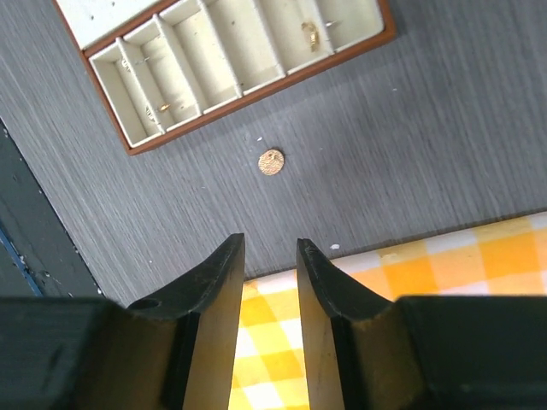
From the lens, the loose gold stud is about 0.19 metres away.
The TCP must translate sideways to align with the yellow checked cloth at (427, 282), by 0.09 metres to the right.
Measured from the fingertips, the brown cream-lined tray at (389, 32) is 0.11 metres away.
